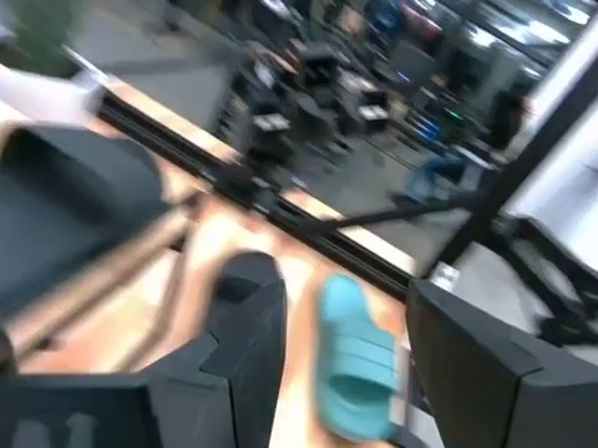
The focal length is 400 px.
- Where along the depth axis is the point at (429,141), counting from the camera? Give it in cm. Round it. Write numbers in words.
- Two hundred seven centimetres.
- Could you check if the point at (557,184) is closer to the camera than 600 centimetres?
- Yes.
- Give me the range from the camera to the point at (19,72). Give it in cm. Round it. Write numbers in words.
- Forty-nine centimetres.
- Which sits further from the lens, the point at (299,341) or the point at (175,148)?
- The point at (175,148).
